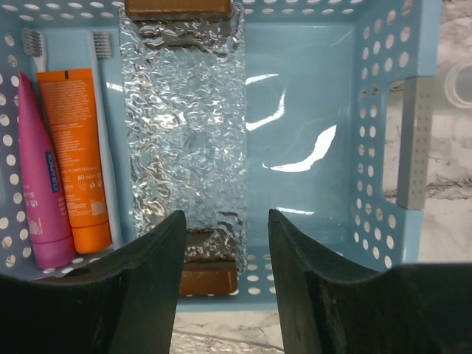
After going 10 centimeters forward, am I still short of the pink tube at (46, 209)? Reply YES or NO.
NO
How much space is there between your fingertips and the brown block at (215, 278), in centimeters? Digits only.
5.8
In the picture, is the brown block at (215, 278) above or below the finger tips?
below
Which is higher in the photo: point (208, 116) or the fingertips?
point (208, 116)
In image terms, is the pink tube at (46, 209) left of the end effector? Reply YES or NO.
YES
